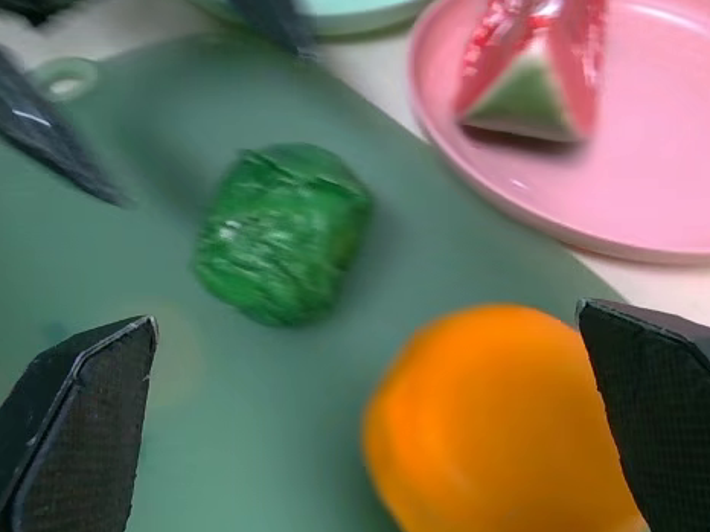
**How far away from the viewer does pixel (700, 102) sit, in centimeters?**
The camera is 30.0 cm from pixel (700, 102).

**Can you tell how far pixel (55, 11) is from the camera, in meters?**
About 0.184 m.

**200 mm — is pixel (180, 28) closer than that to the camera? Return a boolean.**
false

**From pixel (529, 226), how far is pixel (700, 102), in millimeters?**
My estimate is 123 mm.

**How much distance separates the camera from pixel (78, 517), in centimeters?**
About 6.5 cm from the camera.

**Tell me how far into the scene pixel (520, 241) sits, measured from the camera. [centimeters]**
I'd say 24.4 cm.

